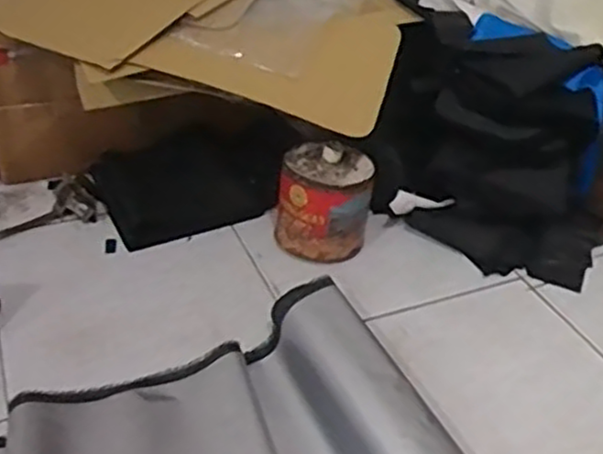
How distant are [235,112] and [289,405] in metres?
0.549

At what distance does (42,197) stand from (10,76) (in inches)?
8.21

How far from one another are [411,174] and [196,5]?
45.2 cm

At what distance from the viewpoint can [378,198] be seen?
1.249m

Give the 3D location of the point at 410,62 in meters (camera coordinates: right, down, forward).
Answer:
(0.181, -0.273, 1.212)

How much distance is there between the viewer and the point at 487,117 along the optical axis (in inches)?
49.08

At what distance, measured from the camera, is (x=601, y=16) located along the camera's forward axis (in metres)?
1.313

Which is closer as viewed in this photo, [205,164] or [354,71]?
[354,71]

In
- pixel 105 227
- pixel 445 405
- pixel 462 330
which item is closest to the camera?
pixel 445 405

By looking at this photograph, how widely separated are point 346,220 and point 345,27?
327 mm

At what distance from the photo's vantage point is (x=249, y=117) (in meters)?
1.277

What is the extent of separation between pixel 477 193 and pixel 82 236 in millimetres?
661

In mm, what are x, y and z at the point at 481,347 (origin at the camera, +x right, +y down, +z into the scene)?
(256, 170, 1050)

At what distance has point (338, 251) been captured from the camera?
45.85 inches

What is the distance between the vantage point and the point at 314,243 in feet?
3.797

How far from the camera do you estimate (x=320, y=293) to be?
992 mm

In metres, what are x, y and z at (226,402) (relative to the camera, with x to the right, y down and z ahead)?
(-0.092, 0.214, 0.900)

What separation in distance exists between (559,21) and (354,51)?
0.442m

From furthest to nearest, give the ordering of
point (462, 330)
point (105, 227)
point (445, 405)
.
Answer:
point (105, 227) > point (462, 330) > point (445, 405)

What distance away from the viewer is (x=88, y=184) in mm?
1259

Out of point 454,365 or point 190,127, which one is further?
point 190,127

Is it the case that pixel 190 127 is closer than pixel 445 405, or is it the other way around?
pixel 445 405

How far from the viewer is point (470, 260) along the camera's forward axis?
122.2 centimetres
